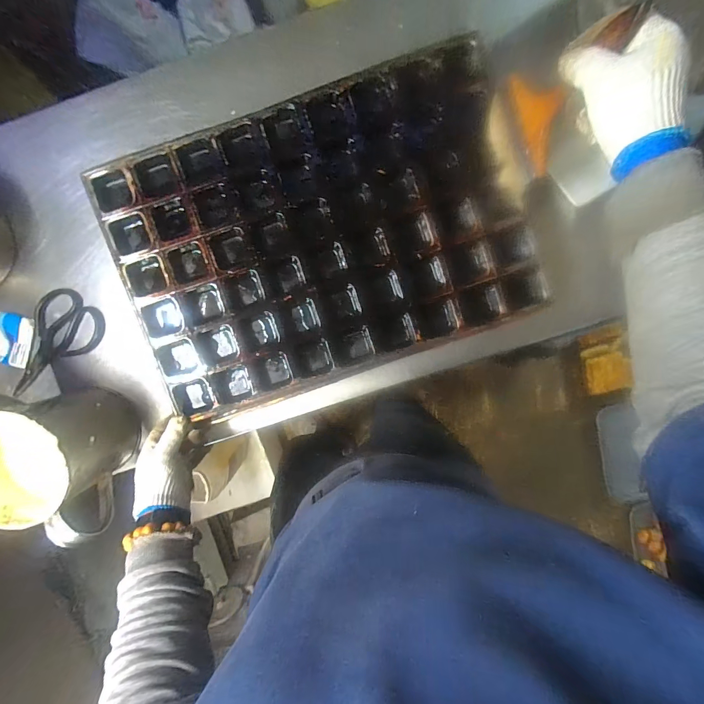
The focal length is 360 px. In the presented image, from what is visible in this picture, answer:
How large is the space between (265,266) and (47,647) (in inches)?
41.05

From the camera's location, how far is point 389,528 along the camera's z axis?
0.31 metres

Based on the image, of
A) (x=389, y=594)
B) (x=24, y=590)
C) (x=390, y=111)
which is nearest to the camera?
(x=389, y=594)

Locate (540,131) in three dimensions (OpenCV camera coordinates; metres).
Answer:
(0.222, -0.261, 0.426)

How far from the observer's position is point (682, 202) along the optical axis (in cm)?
29.5

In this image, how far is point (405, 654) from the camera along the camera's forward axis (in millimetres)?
198

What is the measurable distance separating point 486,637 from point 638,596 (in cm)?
8.2

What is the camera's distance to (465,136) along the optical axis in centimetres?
51.0

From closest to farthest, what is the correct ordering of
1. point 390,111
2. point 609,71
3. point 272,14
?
point 609,71, point 390,111, point 272,14

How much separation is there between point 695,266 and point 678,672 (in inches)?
11.25

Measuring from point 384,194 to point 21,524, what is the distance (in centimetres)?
66.6

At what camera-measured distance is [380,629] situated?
22.0 centimetres

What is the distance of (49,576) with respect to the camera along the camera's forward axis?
82.6cm

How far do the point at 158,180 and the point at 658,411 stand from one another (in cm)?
67.1

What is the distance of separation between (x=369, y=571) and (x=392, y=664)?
7.7 cm

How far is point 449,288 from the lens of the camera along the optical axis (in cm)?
52.8

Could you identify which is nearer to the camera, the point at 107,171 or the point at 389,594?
the point at 389,594

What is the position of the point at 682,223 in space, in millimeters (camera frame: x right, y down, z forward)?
(274, -106, 299)

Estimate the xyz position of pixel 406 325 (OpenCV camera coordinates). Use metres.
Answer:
(0.081, -0.040, 0.534)

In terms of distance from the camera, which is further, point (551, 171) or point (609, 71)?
point (551, 171)

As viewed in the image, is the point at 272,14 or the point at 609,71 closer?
the point at 609,71

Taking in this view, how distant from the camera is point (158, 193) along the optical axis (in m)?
0.54

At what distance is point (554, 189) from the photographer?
56.2cm
